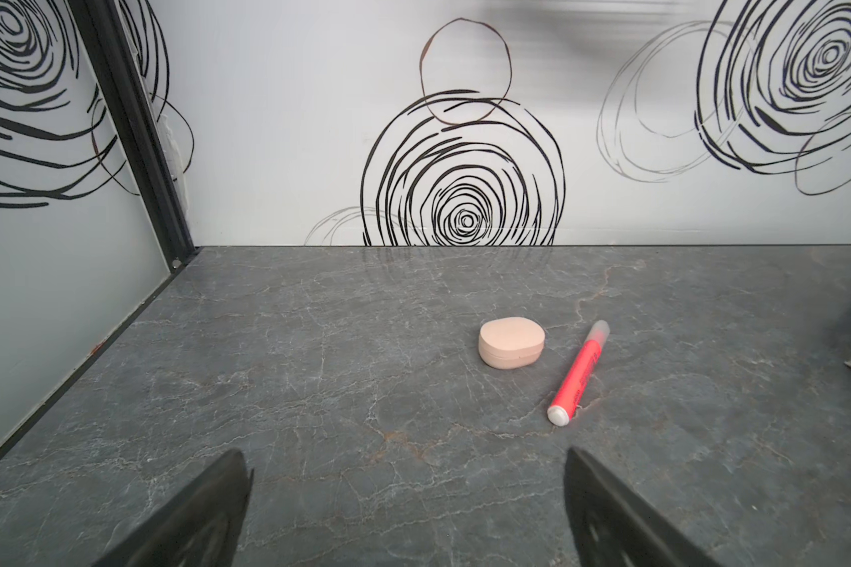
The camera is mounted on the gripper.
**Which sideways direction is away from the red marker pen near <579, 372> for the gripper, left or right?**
left

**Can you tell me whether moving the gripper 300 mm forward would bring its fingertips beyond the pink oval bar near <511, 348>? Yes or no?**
yes

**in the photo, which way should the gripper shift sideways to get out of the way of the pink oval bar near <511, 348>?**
left

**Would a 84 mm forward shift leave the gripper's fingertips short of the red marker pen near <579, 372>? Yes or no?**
yes

